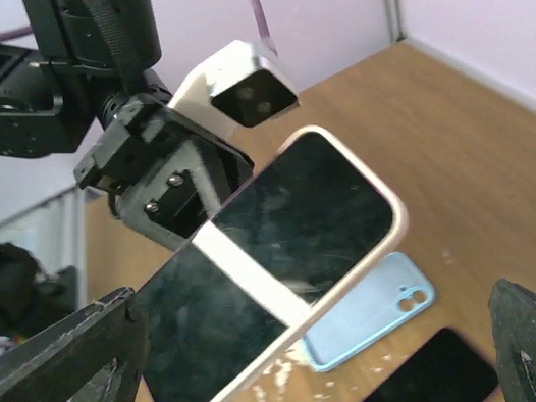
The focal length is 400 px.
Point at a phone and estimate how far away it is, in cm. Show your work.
Pixel: (307, 228)
Opposite edges: (149, 386), (367, 167)
Size in the image = √((367 - 149)² + (386 - 167)²) = 309 px
Real size ≈ 14.5 cm
Distance = focal length · real size / size in the image = 400 · 14.5 / 309 = 18.8 cm
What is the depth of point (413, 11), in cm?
79.4
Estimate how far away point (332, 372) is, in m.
0.41
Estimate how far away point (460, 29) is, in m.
0.69
